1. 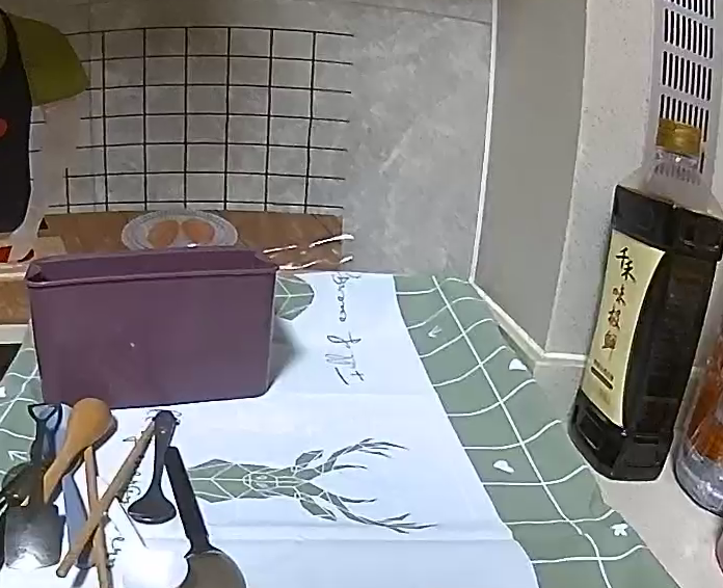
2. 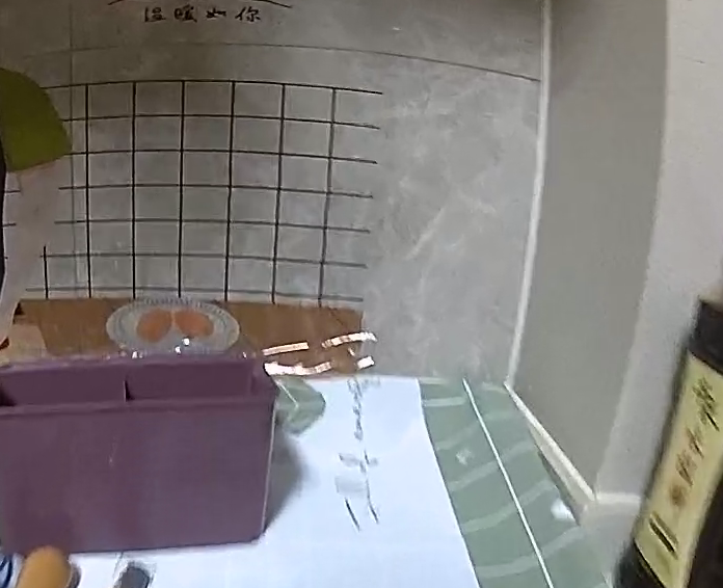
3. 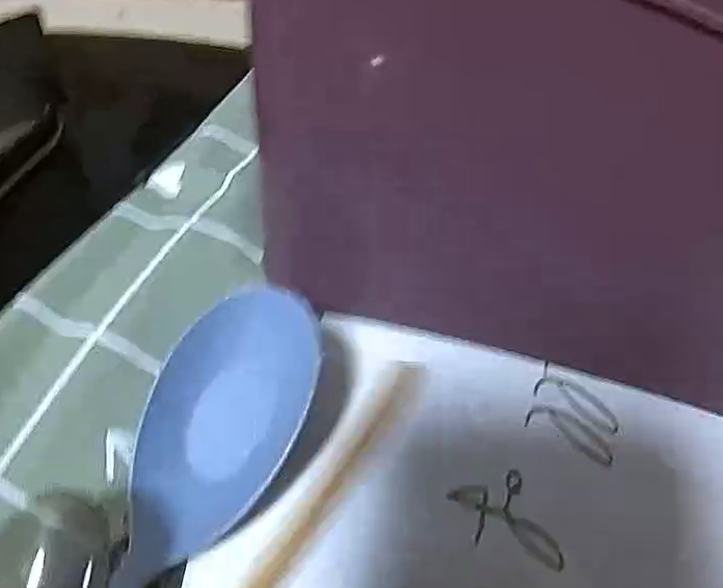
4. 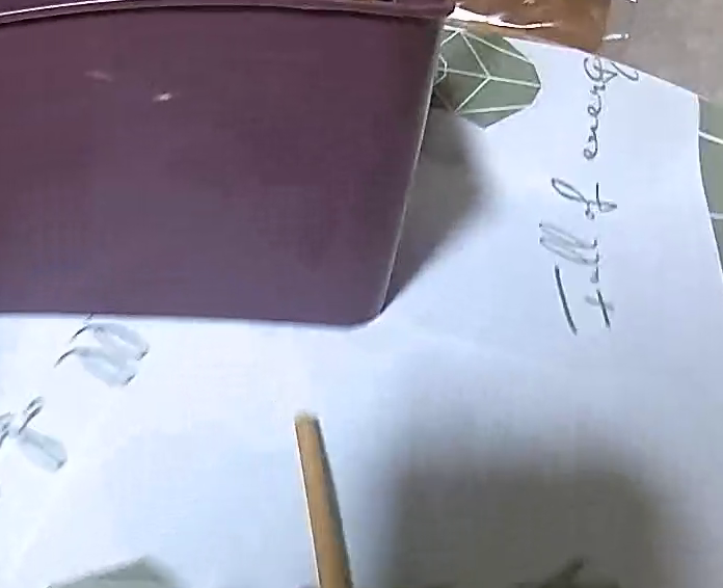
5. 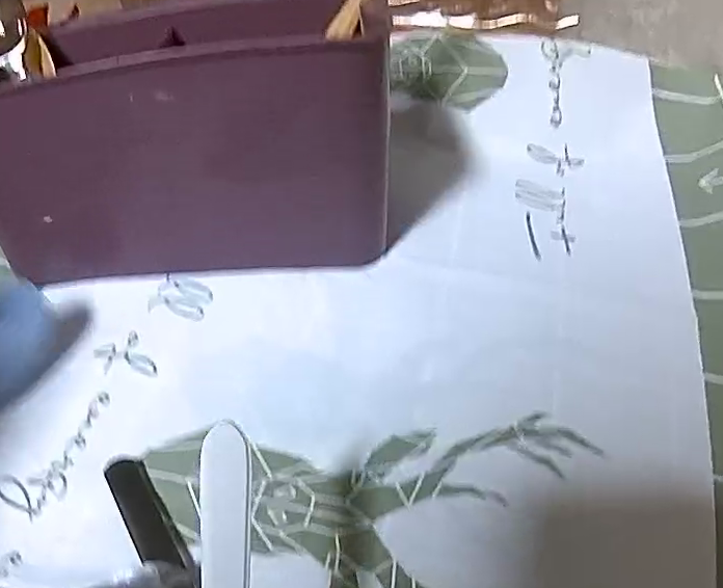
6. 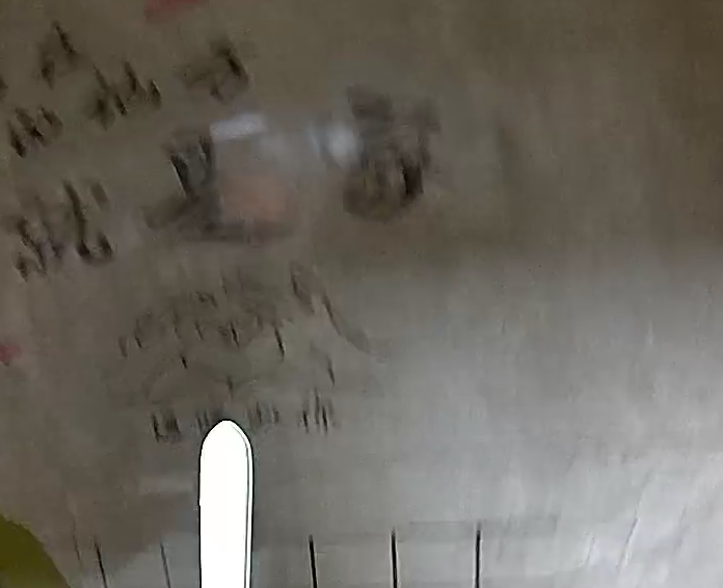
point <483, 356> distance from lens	28.5 centimeters
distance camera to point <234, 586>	11.4 centimeters
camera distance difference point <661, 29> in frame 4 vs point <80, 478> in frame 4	13.3 centimeters
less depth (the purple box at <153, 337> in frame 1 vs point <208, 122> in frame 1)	The purple box at <153, 337> in frame 1
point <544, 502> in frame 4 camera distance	17.0 centimeters
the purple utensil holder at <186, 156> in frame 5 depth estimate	24.0 centimeters
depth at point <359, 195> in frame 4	17.3 centimeters
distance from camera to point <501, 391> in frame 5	23.1 centimeters
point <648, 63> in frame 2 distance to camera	37.8 centimeters
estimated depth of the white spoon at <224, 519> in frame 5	12.4 centimeters
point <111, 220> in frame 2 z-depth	51.9 centimeters
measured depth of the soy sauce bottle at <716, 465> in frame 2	31.4 centimeters
